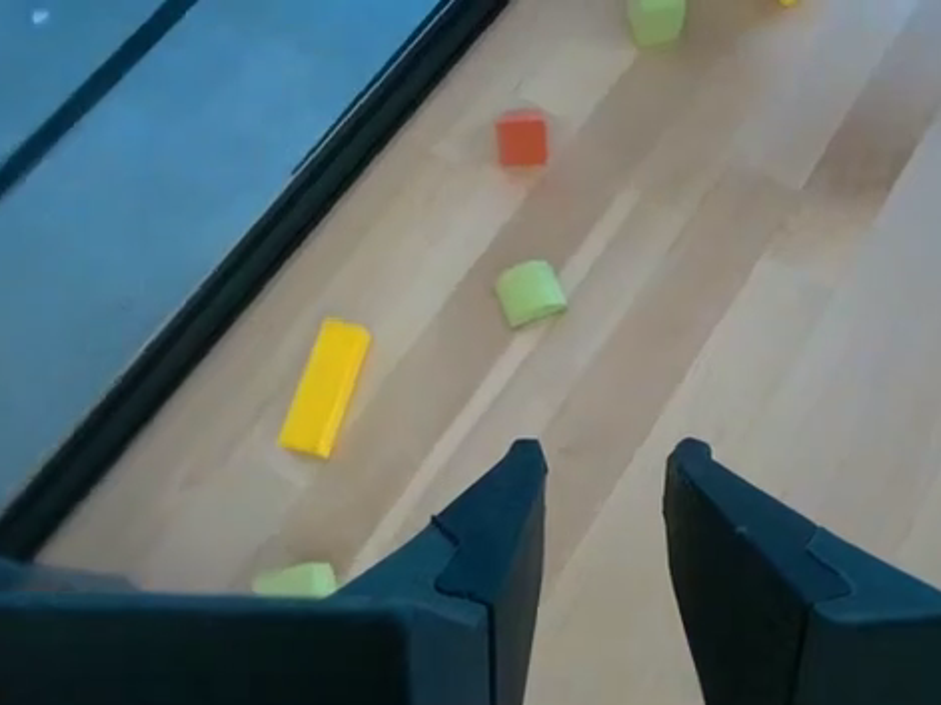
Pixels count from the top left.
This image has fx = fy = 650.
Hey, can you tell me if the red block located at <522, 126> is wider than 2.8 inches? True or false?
False.

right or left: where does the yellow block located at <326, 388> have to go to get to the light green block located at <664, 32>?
Right.

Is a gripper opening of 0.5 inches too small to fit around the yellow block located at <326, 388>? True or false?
True.

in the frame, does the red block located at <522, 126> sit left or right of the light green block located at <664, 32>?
Left.

